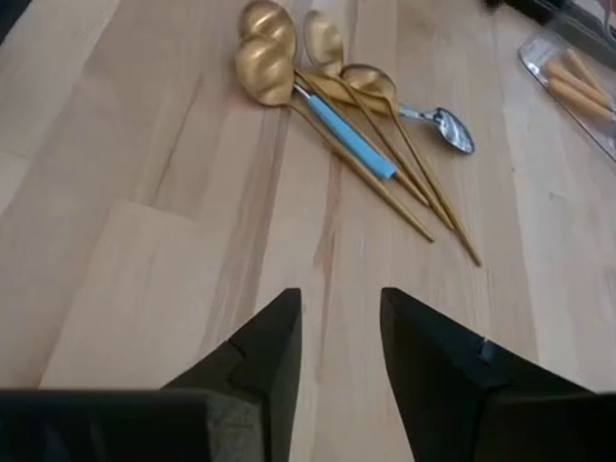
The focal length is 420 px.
### Would at least one of these be false in the camera view: 'the light blue handle is right of the gripper', 'the gripper is left of the light blue handle'?
no

### If the gripper's shell got scuffed by the light blue handle, which side, right or left in the camera's view, would the scuff least likely be on?
left

